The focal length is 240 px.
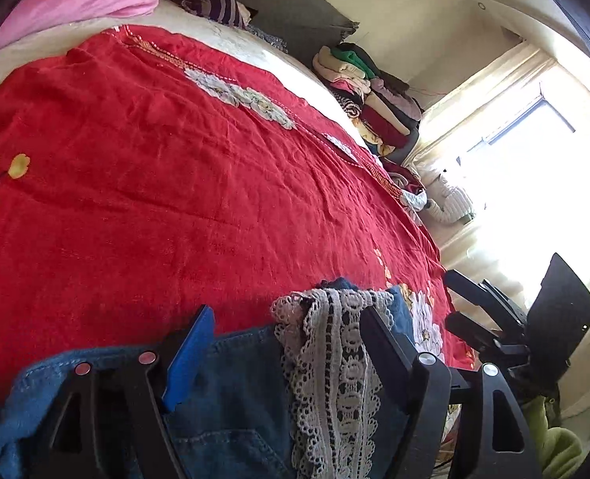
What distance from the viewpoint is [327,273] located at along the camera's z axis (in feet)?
0.709

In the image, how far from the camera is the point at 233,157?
7.95 inches

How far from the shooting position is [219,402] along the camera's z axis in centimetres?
8.2

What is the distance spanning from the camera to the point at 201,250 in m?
0.137

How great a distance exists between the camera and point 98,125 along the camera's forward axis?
114mm

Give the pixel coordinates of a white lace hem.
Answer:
[337,383]

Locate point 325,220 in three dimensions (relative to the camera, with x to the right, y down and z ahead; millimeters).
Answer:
(33, -20, 265)

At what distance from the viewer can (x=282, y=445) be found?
86mm

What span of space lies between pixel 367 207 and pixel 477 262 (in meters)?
1.436

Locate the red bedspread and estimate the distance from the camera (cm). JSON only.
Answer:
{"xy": [171, 185], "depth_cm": 14.2}

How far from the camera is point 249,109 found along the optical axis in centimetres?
29.7

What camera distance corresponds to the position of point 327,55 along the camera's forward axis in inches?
57.73

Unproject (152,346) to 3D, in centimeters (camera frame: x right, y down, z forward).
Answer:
(-6.4, 4.8, 8.8)

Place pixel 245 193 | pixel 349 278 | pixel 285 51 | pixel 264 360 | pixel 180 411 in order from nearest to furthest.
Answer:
pixel 180 411, pixel 264 360, pixel 245 193, pixel 349 278, pixel 285 51

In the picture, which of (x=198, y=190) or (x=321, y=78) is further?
(x=321, y=78)

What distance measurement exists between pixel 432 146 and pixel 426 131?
0.552 feet

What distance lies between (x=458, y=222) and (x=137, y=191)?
6.302 ft

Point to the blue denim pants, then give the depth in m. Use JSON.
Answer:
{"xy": [234, 414], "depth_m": 0.083}

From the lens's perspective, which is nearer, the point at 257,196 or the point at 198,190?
the point at 198,190

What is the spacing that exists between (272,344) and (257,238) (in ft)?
0.273
